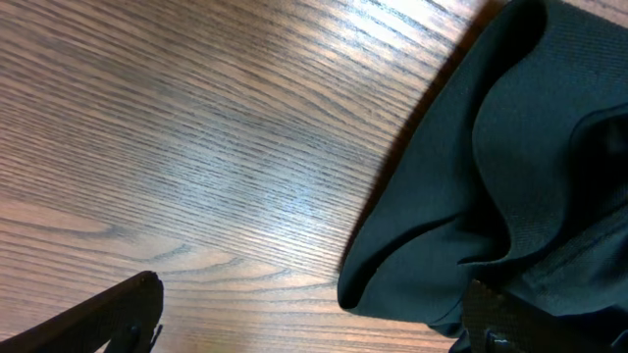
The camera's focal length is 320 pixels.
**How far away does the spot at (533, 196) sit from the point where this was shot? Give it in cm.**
16.2

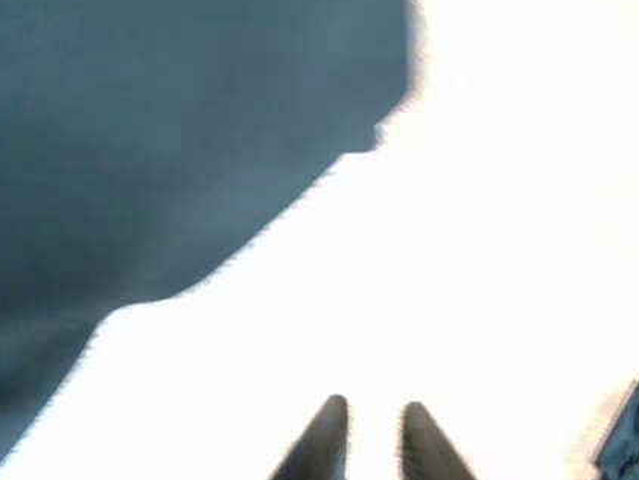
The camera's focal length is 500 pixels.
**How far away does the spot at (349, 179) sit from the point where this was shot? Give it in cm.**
29.7

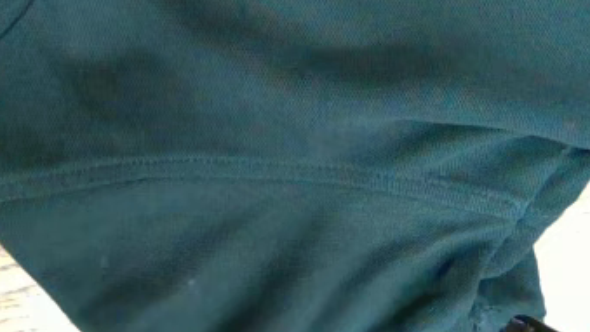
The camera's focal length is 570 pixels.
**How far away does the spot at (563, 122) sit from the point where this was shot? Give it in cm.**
18.7

